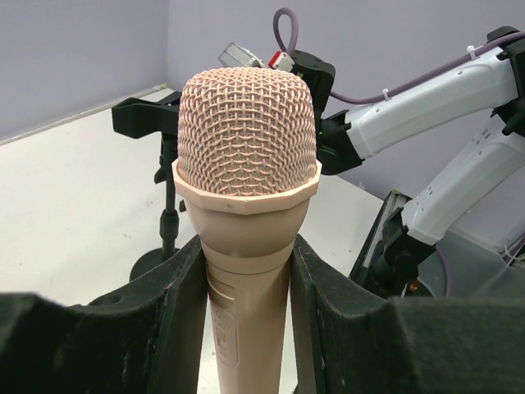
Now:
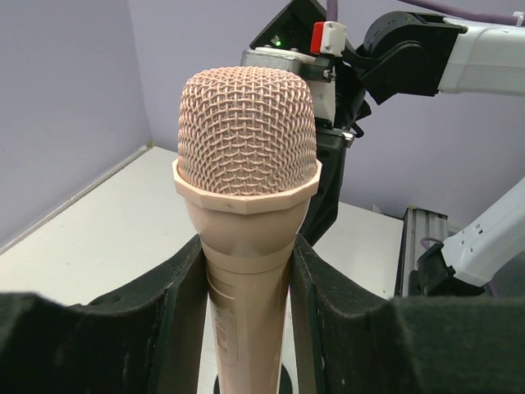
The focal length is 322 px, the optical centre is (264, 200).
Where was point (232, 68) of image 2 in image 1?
moved
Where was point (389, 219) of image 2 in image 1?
[371, 197]
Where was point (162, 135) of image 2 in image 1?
[176, 80]
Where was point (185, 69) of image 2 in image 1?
[211, 18]
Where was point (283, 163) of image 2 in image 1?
moved
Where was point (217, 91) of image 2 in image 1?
moved
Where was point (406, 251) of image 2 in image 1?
[379, 226]
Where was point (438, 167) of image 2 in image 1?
[425, 155]
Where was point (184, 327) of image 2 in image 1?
on the gripper
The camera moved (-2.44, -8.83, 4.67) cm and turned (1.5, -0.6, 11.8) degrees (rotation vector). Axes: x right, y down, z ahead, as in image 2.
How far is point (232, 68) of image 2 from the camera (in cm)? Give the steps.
Match in image 1: it moved, so can't triangulate
Depth ≈ 9.6 cm
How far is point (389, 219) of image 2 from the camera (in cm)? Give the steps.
Match in image 1: (371, 197)
Lens distortion: small
Without the rotation = (371, 197) rotated by (-1.5, 0.6, -11.8) degrees = (373, 183)
Shift in y = 183 - 219 = -36 px
Pixels from centre = 183 - 200 = -17 px
Depth = (focal length * move down - pixels from centre * move ahead) / shift = (322 * (-8.83) - (-17) * 4.67) / (-36) = (-2843.26 - (-79.39)) / (-36) = -2763.87 / (-36) = 76.8 cm
